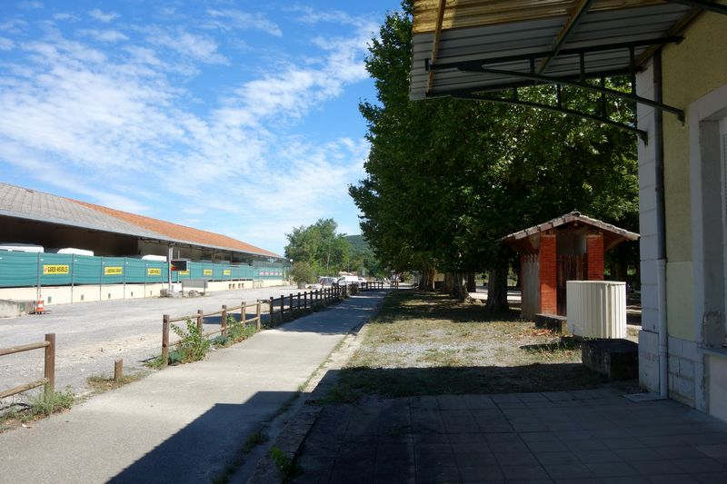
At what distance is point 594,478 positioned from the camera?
3562 millimetres

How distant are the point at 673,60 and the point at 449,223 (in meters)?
11.8

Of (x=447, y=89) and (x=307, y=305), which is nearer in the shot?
(x=447, y=89)

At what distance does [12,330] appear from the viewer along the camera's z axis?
16531 millimetres

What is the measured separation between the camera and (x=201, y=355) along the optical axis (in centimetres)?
1065

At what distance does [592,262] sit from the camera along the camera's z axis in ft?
47.0

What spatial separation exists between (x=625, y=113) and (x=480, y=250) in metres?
6.07

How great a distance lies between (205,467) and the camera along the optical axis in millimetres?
4883

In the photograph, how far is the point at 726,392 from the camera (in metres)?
4.56

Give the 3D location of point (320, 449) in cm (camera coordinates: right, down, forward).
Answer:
(-38, 184, 450)

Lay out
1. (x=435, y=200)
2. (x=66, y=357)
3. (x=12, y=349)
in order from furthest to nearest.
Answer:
(x=435, y=200), (x=66, y=357), (x=12, y=349)

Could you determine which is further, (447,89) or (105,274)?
(105,274)

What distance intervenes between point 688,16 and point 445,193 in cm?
1196

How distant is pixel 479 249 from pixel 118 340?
1123 cm

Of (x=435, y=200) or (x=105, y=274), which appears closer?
(x=435, y=200)

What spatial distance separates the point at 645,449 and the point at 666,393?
5.64 feet

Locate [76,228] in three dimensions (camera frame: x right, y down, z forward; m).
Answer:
(-18.71, -0.89, 33.16)

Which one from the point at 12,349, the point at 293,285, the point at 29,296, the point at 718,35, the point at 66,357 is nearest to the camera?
the point at 718,35

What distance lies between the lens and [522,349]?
10289 mm

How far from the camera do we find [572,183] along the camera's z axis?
17.5 m

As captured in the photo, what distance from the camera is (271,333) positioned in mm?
15312

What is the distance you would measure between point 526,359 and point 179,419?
5866 mm

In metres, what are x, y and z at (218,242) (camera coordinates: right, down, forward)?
(-17.95, 0.11, 62.91)
